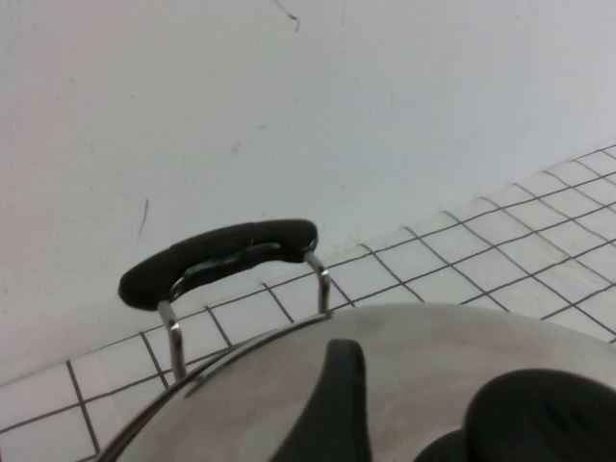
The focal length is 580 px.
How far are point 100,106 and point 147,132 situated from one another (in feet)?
0.10

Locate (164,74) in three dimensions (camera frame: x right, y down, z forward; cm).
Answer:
(-7.6, -8.9, 31.6)

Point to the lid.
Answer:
[423, 347]

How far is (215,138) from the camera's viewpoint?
359 millimetres

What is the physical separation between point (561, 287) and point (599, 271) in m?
0.05

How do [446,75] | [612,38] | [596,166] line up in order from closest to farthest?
[446,75] → [612,38] → [596,166]

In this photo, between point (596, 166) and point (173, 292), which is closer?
point (173, 292)

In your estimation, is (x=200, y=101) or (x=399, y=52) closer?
(x=200, y=101)

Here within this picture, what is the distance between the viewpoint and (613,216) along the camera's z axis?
0.60 metres

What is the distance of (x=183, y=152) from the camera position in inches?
13.75

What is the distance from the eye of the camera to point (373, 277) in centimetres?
48.8

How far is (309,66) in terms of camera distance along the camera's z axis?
0.38 m

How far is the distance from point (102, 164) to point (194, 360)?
150mm

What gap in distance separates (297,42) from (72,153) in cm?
15.0

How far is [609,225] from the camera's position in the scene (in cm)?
58.3

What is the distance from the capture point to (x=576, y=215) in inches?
23.50

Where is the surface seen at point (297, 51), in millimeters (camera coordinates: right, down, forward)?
(-4, -117, 365)

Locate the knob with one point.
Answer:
[544,419]

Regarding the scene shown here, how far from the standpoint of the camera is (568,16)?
0.51m
